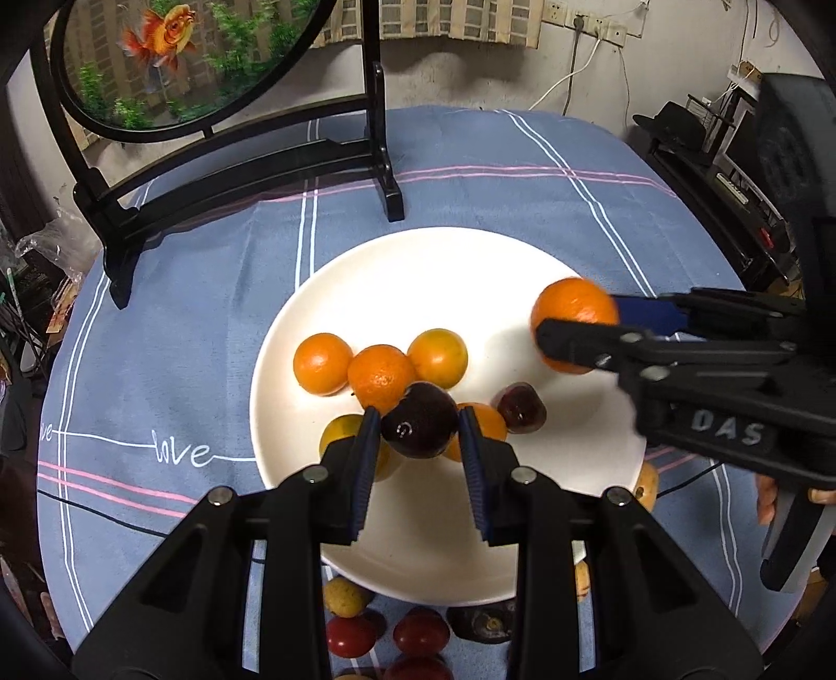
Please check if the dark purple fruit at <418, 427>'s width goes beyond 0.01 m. yep
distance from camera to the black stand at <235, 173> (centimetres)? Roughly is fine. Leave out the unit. 27
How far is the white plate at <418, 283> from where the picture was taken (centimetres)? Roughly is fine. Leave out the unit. 24
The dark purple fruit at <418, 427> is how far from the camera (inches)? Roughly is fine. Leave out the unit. 5
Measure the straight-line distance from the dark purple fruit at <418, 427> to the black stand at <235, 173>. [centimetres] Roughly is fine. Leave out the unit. 32
